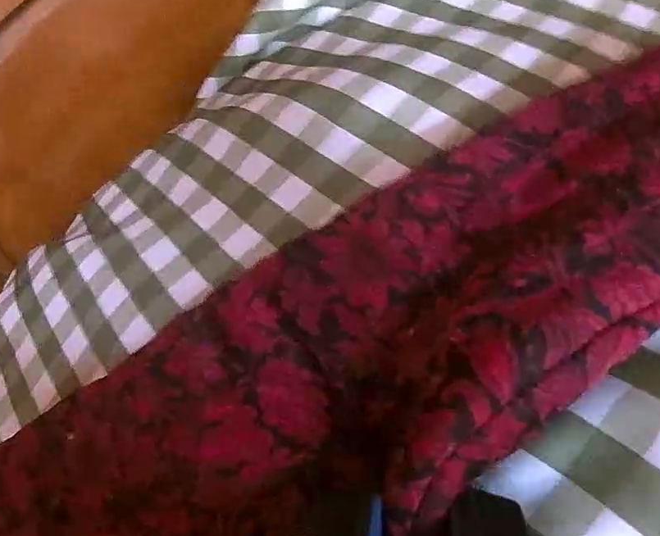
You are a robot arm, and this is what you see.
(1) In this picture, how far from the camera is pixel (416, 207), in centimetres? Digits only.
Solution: 15.0
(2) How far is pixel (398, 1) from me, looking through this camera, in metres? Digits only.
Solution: 0.246
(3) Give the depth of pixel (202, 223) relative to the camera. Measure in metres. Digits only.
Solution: 0.217
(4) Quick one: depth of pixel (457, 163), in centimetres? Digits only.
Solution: 15.3
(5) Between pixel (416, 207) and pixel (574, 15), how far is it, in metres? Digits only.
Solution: 0.152
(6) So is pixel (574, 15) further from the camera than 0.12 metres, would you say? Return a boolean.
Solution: True
